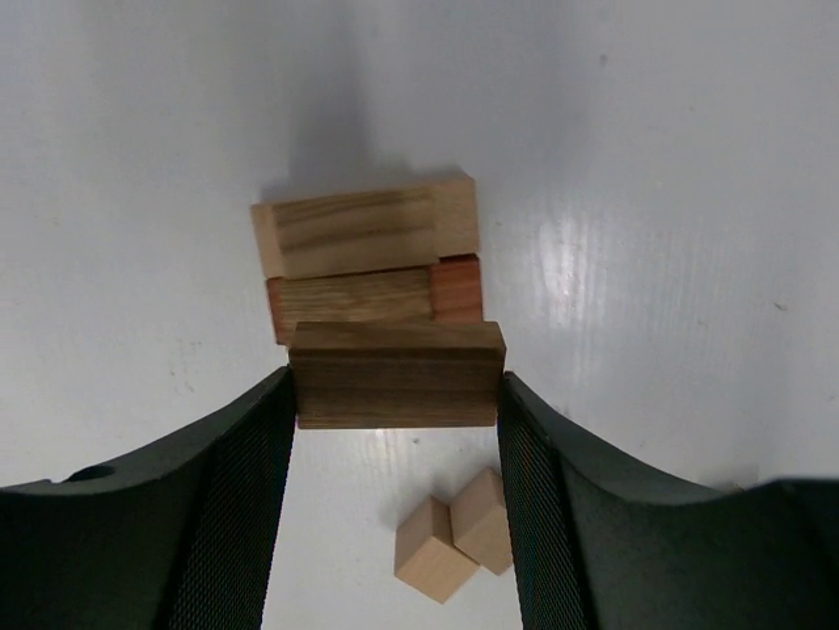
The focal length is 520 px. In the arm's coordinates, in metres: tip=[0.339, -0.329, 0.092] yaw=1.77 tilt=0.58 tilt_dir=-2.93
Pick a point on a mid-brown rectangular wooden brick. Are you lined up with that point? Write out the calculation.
Mid-brown rectangular wooden brick: pixel (386, 295)
Spot straight below the gripper: (397, 379)
Gap right in the picture ≈ -0.008 m
Gap up in the picture ≈ 0.012 m
Picture right, in the arm's axes = (cos(yaw), sin(yaw)) = (cos(1.77), sin(1.77)) = (-0.198, 0.980)
Picture up, in the arm's axes = (-sin(yaw), cos(yaw)) = (-0.980, -0.198)
Move = gap right · picture right + gap up · picture up = -0.008 · (-0.198, 0.980) + 0.012 · (-0.980, -0.198) = (-0.010, -0.010) m
Goal = tip + move = (0.339, -0.329) + (-0.010, -0.010) = (0.329, -0.339) m
Length of the move = √((-0.010)² + (-0.010)²) = 0.014 m
Lined up (within 0.02 m)? 0.014 < 0.02, so yes
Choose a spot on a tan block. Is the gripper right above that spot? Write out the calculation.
Tan block: pixel (479, 511)
Spot straight below the gripper: (397, 379)
Gap right in the picture ≈ 0.033 m
Gap up in the picture ≈ -0.092 m
Picture right, in the arm's axes = (cos(yaw), sin(yaw)) = (cos(1.77), sin(1.77)) = (-0.198, 0.980)
Picture up, in the arm's axes = (-sin(yaw), cos(yaw)) = (-0.980, -0.198)
Move = gap right · picture right + gap up · picture up = 0.033 · (-0.198, 0.980) + (-0.092) · (-0.980, -0.198) = (0.084, 0.051) m
Goal = tip + move = (0.339, -0.329) + (0.084, 0.051) = (0.423, -0.278) m
Length of the move = √(0.084² + 0.051²) = 0.098 m
Lined up (within 0.02 m)? 0.098 ≥ 0.02, so no
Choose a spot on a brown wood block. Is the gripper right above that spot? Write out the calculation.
Brown wood block: pixel (429, 563)
Spot straight below the gripper: (397, 379)
Gap right in the picture ≈ 0.011 m
Gap up in the picture ≈ -0.117 m
Picture right, in the arm's axes = (cos(yaw), sin(yaw)) = (cos(1.77), sin(1.77)) = (-0.198, 0.980)
Picture up, in the arm's axes = (-sin(yaw), cos(yaw)) = (-0.980, -0.198)
Move = gap right · picture right + gap up · picture up = 0.011 · (-0.198, 0.980) + (-0.117) · (-0.980, -0.198) = (0.112, 0.034) m
Goal = tip + move = (0.339, -0.329) + (0.112, 0.034) = (0.451, -0.295) m
Length of the move = √(0.112² + 0.034²) = 0.117 m
Lined up (within 0.02 m)? 0.117 ≥ 0.02, so no
